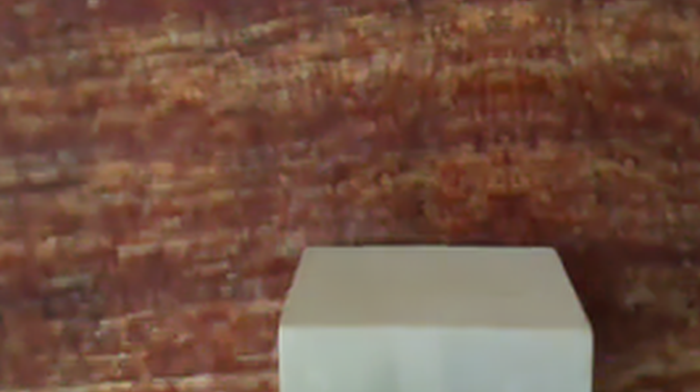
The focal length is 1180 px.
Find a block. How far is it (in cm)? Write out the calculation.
Pixel: (432, 332)
Opposite edges: (280, 361), (590, 361)
Apparent size = 590 - 280 = 310 px
Real size ~ 4.8 cm
Depth = focal length * real size / apparent size = 1180 * 4.8 / 310 = 18.3 cm
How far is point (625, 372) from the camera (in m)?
0.287
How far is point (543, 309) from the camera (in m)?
0.197
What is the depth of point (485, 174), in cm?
28.5
